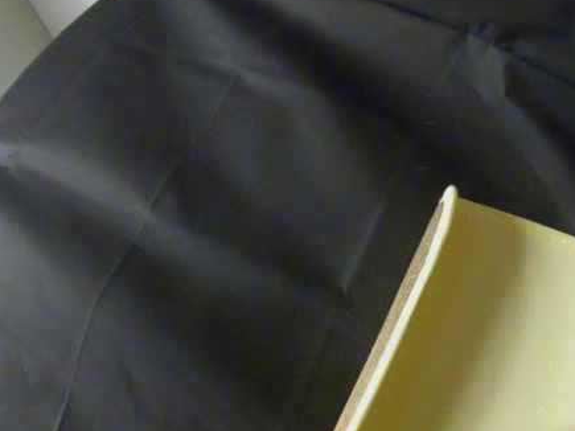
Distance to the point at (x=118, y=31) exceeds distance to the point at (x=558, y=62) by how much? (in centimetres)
Roughly 42.9 cm farther from the camera.
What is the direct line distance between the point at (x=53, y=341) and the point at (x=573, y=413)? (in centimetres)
~92.2 cm
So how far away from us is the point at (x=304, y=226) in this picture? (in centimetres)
78.7 cm from the camera.
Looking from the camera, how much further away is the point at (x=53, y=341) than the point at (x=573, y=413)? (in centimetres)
I'd say 64.5 cm.
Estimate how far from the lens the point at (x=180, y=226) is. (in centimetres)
The point at (x=180, y=226) sits about 83.0 cm away.
